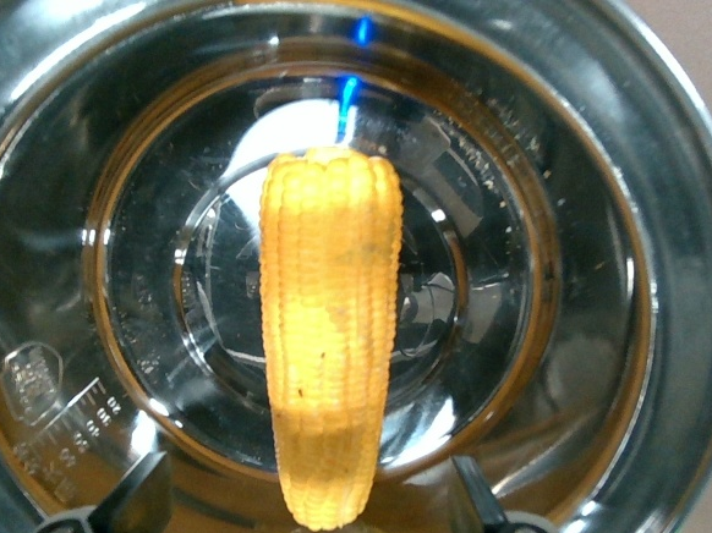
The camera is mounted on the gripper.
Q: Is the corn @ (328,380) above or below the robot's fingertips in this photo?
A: In the photo, the corn @ (328,380) is above the robot's fingertips.
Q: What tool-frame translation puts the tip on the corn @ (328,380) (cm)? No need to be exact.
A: 0 cm right, 3 cm up and 1 cm forward, gripper frame.
